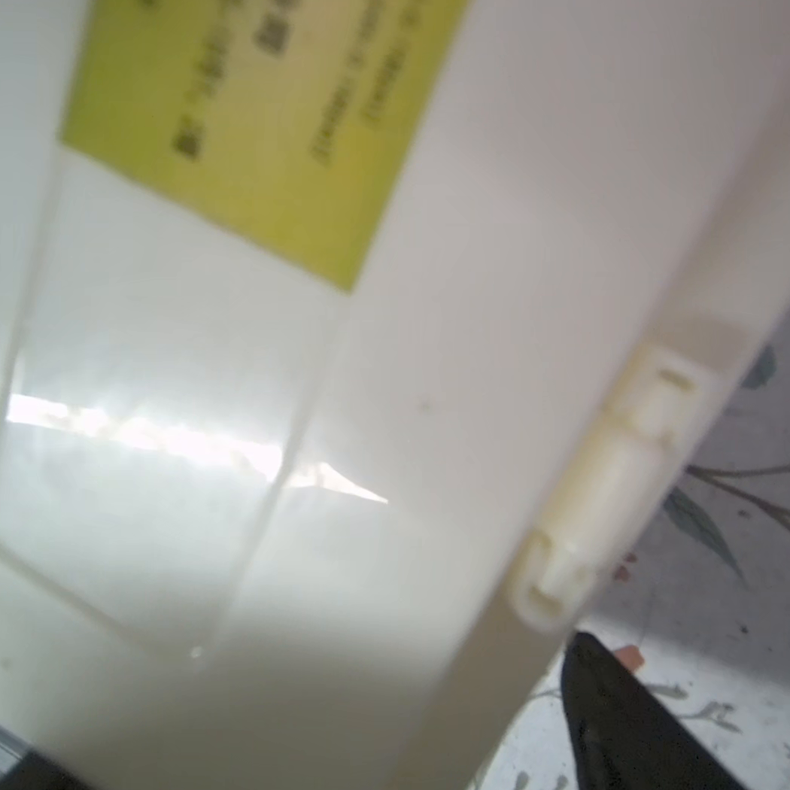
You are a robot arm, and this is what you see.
How far am I from the yellow-green label, measured at the fingertips in inches? Round it. Say it as you would aloud.
Answer: Four inches
